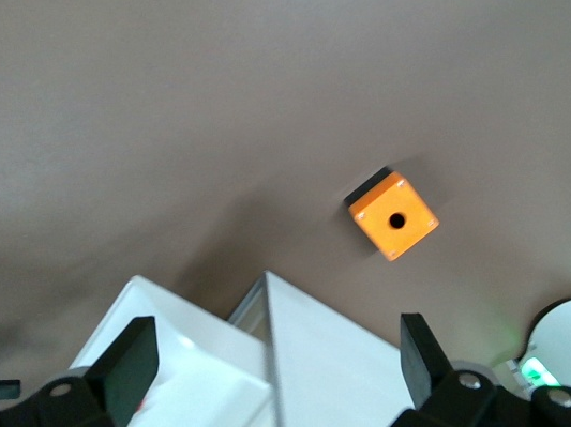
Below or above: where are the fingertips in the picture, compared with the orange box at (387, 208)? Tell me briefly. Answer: In the picture, the fingertips are below the orange box at (387, 208).
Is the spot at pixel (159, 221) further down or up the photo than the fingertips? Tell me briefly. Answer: In the photo, the spot at pixel (159, 221) appears further up.
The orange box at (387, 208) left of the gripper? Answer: No.
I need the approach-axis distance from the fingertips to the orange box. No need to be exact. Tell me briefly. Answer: About 0.32 meters along the axis.
